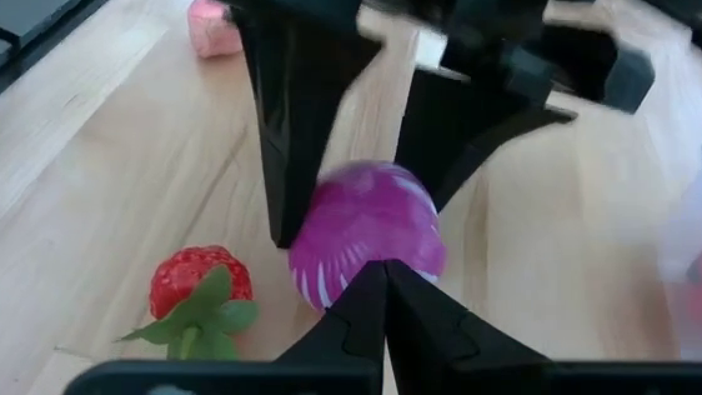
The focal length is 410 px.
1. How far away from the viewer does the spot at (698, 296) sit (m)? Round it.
Approximately 0.15 m.
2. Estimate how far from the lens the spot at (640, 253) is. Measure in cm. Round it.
Looks like 18 cm.
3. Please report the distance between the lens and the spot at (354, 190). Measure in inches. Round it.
That's 5 in.
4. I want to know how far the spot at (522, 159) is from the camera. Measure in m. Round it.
About 0.21 m.
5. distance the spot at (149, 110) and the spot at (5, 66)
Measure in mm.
Somewhere around 78 mm.
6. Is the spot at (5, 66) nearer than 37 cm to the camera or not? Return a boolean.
True
